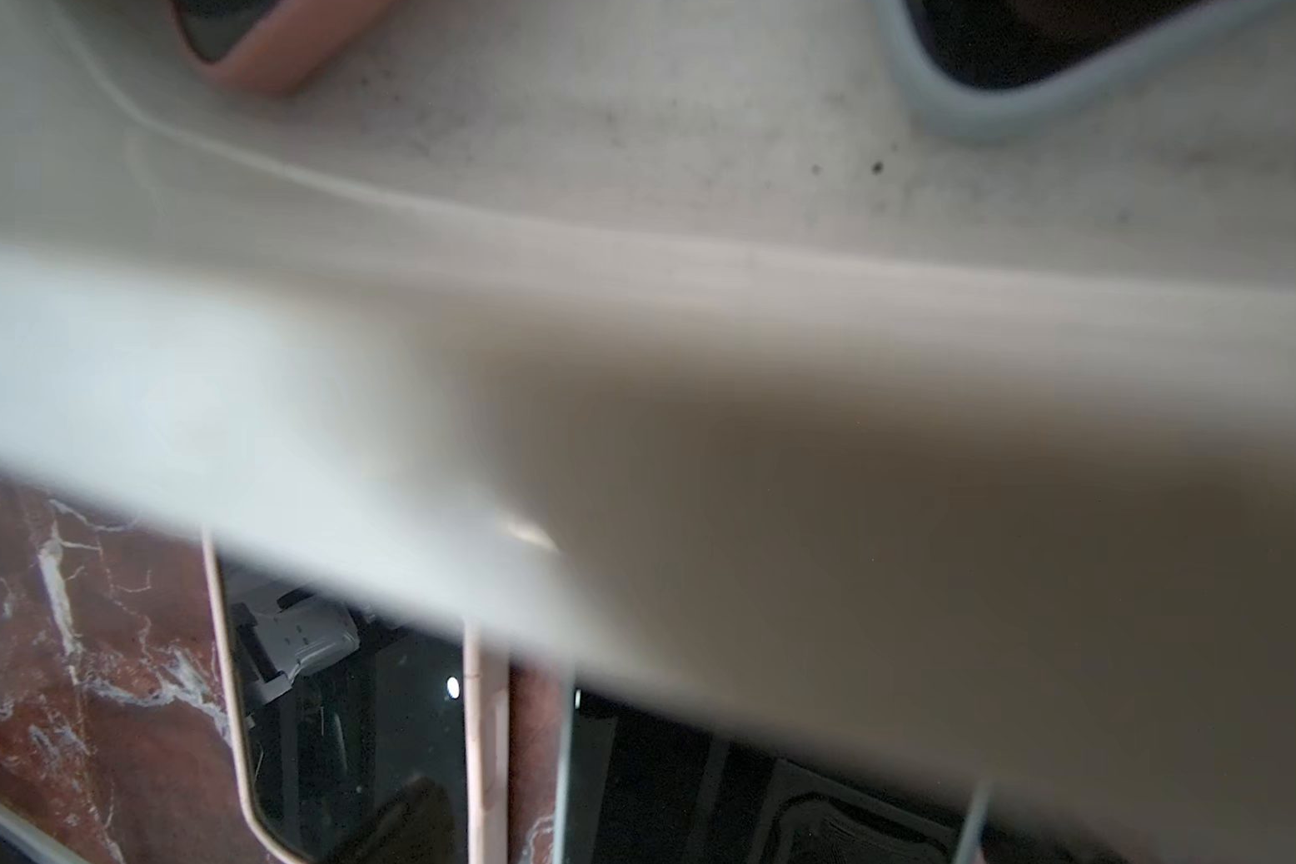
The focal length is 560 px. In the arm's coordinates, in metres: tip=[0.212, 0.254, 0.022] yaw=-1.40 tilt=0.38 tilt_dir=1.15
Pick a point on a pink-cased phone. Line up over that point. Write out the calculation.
Pink-cased phone: pixel (487, 696)
Where the gripper would land: (730, 776)
Offset right in the picture ≈ -0.052 m
Offset up in the picture ≈ 0.004 m
Picture right, in the arm's axes = (cos(yaw), sin(yaw)) = (cos(-1.40), sin(-1.40)) = (0.170, -0.985)
Picture up, in the arm's axes = (-sin(yaw), cos(yaw)) = (0.985, 0.170)
Move = offset right * picture right + offset up * picture up = -0.052 * (0.170, -0.985) + 0.004 * (0.985, 0.170) = (-0.005, 0.052) m
Target = tip + move = (0.212, 0.254) + (-0.005, 0.052) = (0.207, 0.306) m
Distance to move = sqrt((-0.005)^2 + 0.052^2) = 0.052 m
Lined up before moving (within 0.02 m)? 0.052 >= 0.02, so no
